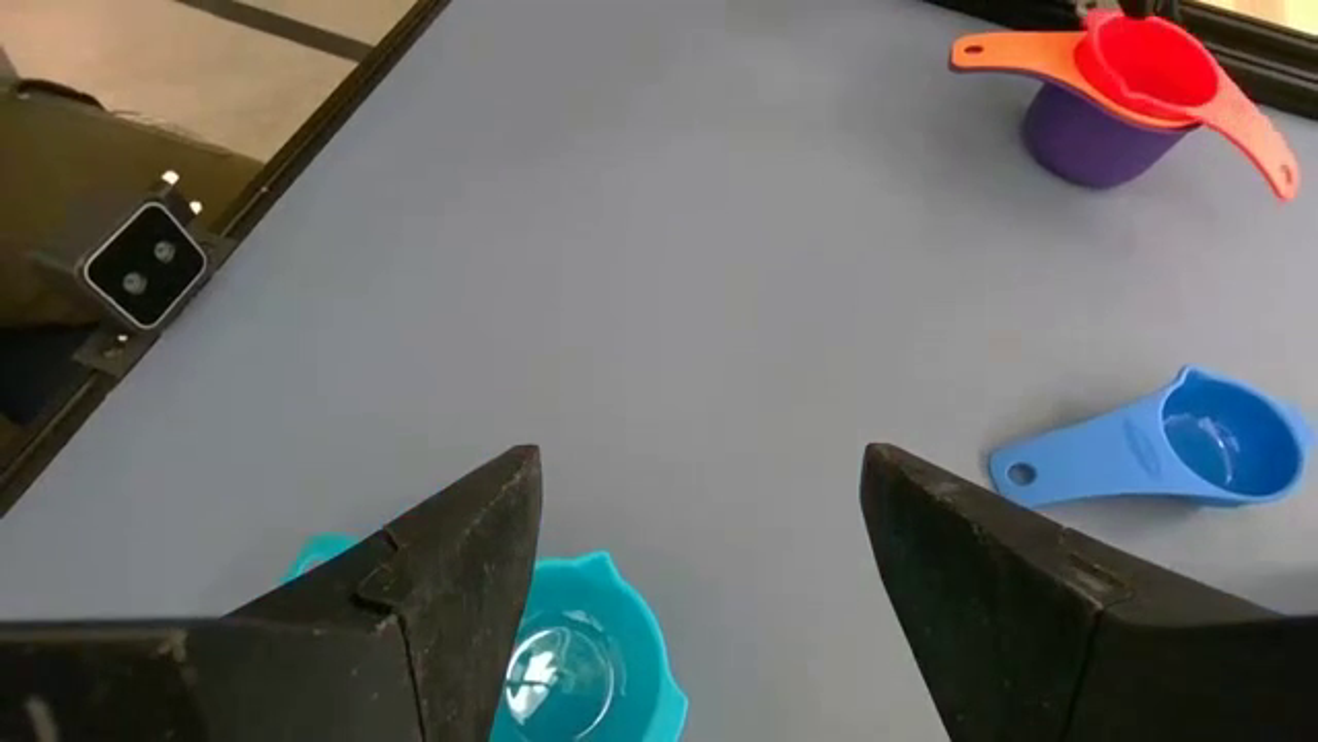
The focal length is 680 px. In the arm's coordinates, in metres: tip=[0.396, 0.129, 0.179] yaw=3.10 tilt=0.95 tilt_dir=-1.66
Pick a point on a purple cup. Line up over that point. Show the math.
Purple cup: pixel (1092, 135)
Where the gripper would land: (647, 658)
Gap right in the image: about 0.255 m
Gap up in the image: about 0.282 m
Image right, in the arm's axes = (cos(yaw), sin(yaw)) = (cos(3.10), sin(3.10)) = (-0.999, 0.042)
Image up, in the arm's axes = (-sin(yaw), cos(yaw)) = (-0.042, -0.999)
Move = gap right * image right + gap up * image up = 0.255 * (-0.999, 0.042) + 0.282 * (-0.042, -0.999) = (-0.267, -0.271) m
Target = tip + move = (0.396, 0.129) + (-0.267, -0.271) = (0.129, -0.142) m
Distance to move = sqrt((-0.267)^2 + (-0.271)^2) = 0.380 m
Lined up before moving (within 0.02 m)? 0.380 >= 0.02, so no
